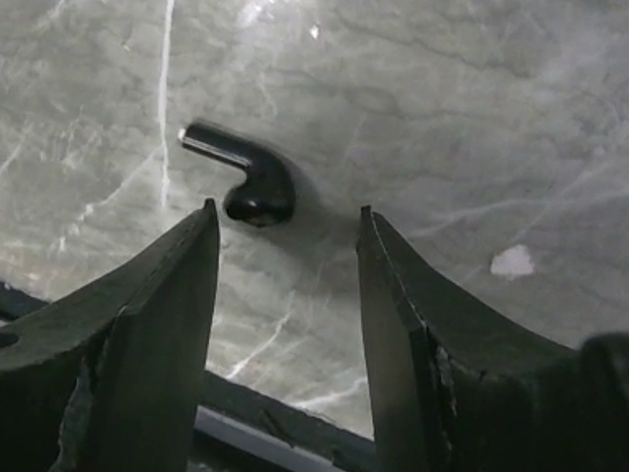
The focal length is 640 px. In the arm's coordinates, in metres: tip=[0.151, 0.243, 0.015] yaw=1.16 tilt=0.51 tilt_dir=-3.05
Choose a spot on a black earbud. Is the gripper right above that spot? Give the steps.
Black earbud: pixel (262, 201)
Spot straight below the gripper: (291, 216)
Gap right in the image ≈ -0.006 m
Gap up in the image ≈ 0.005 m
Image right, in the arm's axes = (cos(yaw), sin(yaw)) = (cos(1.16), sin(1.16)) = (0.399, 0.917)
Image up, in the arm's axes = (-sin(yaw), cos(yaw)) = (-0.917, 0.399)
Move = gap right × image right + gap up × image up = -0.006 × (0.399, 0.917) + 0.005 × (-0.917, 0.399) = (-0.007, -0.004) m
New position = tip + move = (0.151, 0.243) + (-0.007, -0.004) = (0.144, 0.239) m
Length of the move = √((-0.007)² + (-0.004)²) = 0.008 m
Lined up (within 0.02 m)? 0.008 < 0.02, so yes
